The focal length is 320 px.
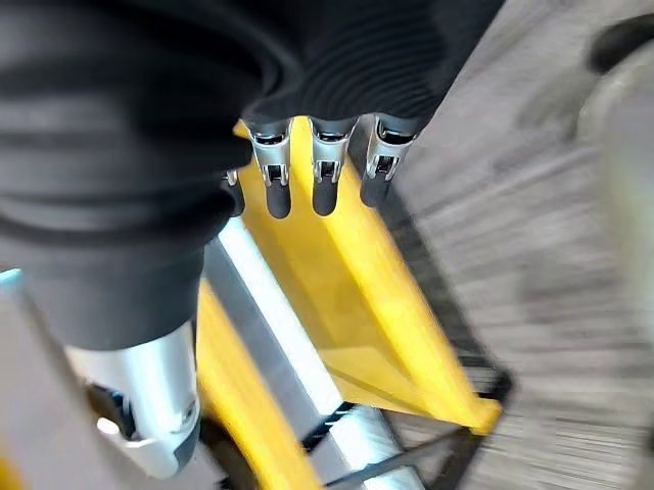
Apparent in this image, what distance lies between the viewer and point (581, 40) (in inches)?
17.46

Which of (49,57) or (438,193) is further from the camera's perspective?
(438,193)

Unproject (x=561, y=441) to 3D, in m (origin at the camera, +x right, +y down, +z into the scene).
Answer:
(0.561, 0.406, 0.717)

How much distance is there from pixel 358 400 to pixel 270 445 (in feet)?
1.80

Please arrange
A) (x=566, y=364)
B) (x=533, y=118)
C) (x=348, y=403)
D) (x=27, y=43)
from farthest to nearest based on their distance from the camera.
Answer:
(x=348, y=403) → (x=566, y=364) → (x=533, y=118) → (x=27, y=43)

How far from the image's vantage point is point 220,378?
0.37 meters

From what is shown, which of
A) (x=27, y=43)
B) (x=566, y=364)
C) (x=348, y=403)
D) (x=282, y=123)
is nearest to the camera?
(x=27, y=43)

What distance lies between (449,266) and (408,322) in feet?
0.66

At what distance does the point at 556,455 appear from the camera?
0.74 metres

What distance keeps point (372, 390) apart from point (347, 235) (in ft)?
1.39

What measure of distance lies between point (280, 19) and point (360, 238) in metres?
0.58

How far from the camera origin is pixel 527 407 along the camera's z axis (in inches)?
29.22

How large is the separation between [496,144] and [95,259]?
0.67m

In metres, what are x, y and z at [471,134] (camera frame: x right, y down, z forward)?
(0.296, -0.233, 0.596)

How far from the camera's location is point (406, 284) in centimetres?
59.7

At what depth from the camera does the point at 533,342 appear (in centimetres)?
67.1

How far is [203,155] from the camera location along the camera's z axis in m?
0.05

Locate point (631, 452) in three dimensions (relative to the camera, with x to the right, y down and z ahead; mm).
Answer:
(632, 381, 618)

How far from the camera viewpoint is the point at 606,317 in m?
0.56

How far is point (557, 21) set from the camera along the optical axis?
454 mm

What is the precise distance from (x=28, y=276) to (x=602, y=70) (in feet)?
2.14

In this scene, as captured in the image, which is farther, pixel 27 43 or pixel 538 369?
pixel 538 369

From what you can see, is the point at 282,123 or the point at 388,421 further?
the point at 388,421
